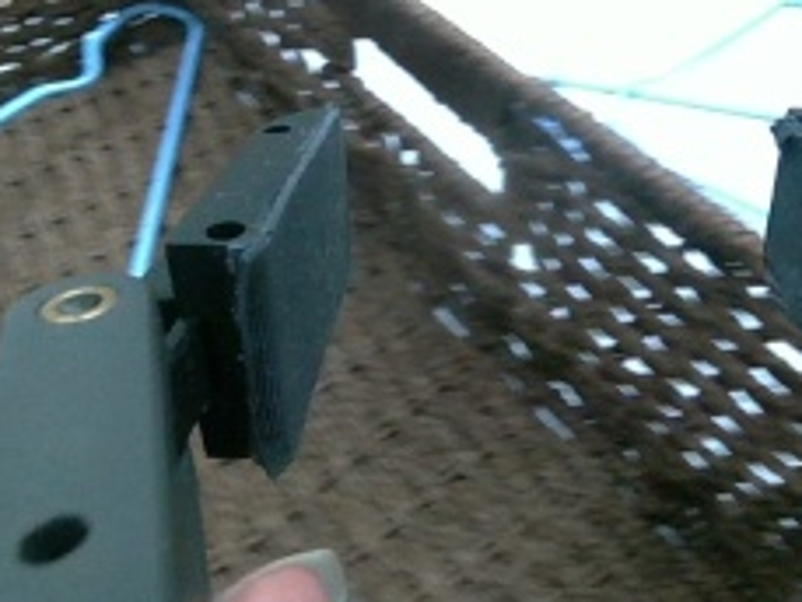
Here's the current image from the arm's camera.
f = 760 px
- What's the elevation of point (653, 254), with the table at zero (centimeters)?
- 9.4 centimetres
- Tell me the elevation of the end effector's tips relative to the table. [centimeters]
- 16.2 centimetres
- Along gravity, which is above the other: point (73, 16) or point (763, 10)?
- point (73, 16)
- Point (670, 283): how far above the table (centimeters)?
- 9.0 centimetres
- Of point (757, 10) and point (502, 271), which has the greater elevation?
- point (502, 271)
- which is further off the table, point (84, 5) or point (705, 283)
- point (705, 283)
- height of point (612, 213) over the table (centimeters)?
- 9.5 centimetres
